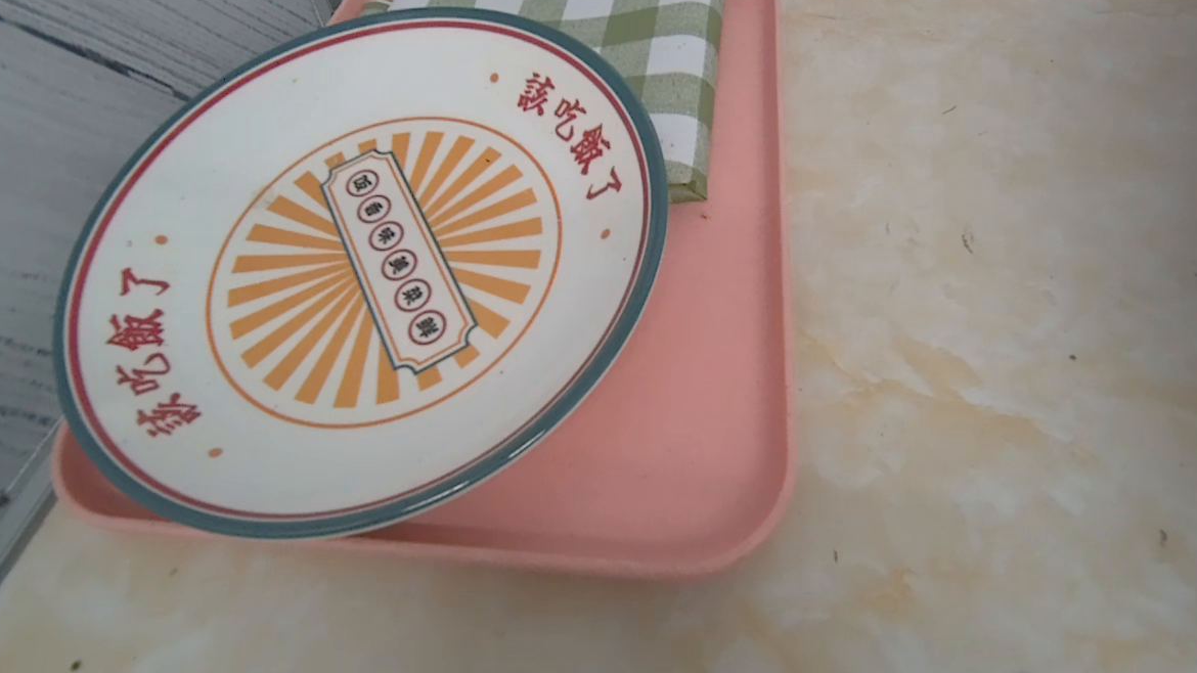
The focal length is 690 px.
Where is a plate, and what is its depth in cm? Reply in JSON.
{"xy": [363, 269], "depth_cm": 23.8}
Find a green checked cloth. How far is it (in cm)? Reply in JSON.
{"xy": [643, 9], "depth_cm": 31.6}
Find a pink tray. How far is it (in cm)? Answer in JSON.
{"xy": [650, 491], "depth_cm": 19.5}
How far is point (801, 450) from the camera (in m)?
0.20
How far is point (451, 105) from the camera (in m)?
0.27
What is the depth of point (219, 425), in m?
0.21
